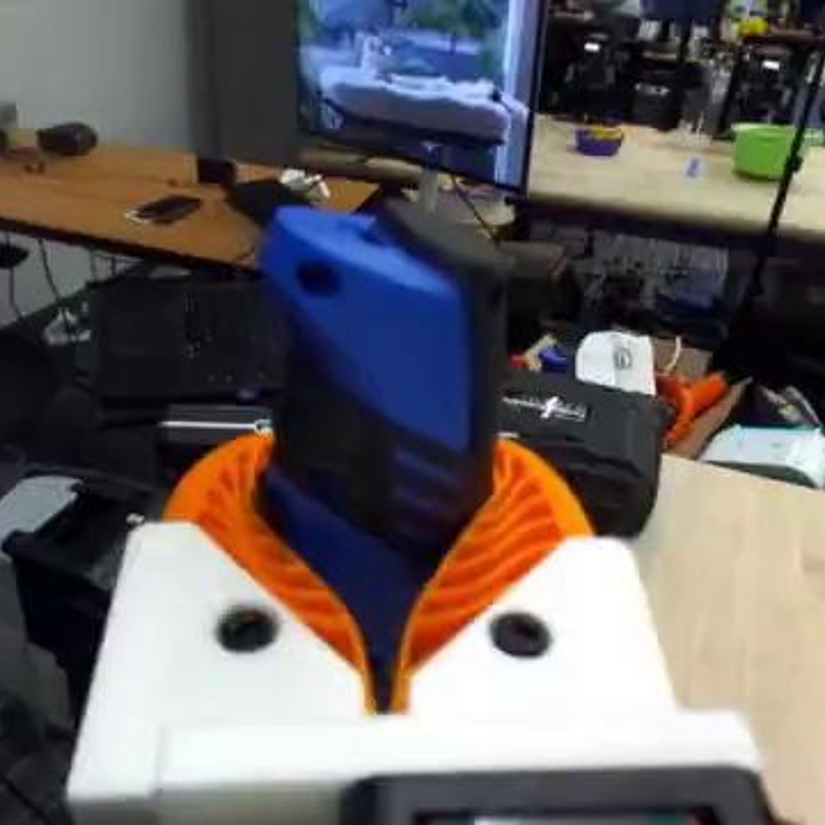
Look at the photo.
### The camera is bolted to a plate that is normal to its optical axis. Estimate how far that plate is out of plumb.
about 27 degrees

